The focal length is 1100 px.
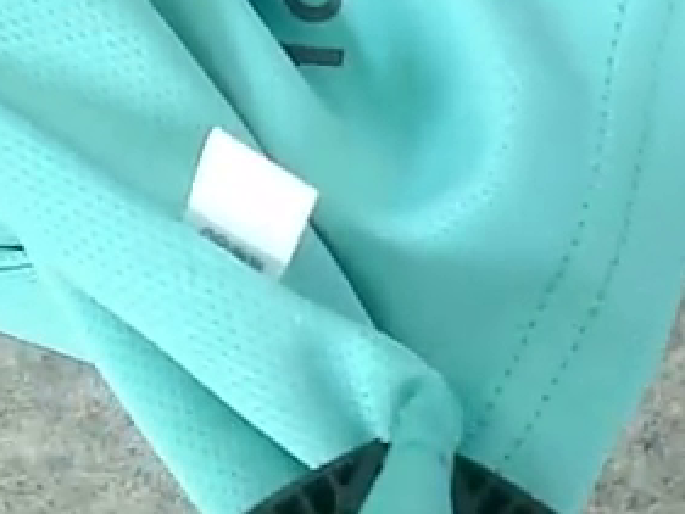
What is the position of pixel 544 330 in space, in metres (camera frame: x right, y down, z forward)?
(0.028, 0.010, 0.152)

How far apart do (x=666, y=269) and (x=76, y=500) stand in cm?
12.8

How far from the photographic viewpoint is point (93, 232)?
0.14 meters

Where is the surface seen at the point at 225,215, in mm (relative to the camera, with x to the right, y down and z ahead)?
(-15, -5, 148)

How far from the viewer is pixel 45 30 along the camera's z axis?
15.1cm

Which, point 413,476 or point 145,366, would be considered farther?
point 145,366

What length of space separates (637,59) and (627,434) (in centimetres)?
8.0

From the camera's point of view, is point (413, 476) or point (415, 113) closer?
point (413, 476)

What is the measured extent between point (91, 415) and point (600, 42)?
120 mm

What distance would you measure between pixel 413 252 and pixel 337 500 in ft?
0.15

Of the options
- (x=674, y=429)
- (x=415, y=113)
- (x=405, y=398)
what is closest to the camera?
(x=405, y=398)

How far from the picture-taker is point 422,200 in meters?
0.15

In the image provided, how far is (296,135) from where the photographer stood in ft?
0.52

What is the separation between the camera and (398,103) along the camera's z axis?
0.16 m

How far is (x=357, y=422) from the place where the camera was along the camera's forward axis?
0.14m

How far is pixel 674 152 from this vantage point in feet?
0.49

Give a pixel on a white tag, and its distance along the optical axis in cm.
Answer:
(249, 205), 14.8 cm

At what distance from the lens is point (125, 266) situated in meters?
0.14
